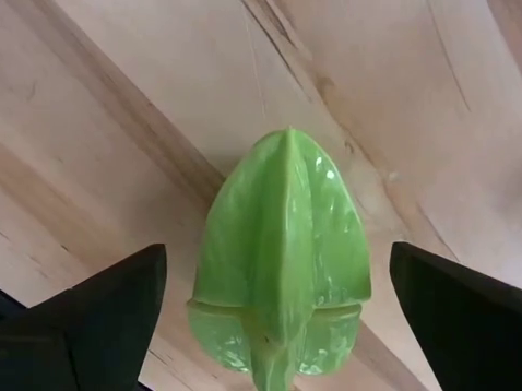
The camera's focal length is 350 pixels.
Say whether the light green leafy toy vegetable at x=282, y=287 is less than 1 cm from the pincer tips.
No
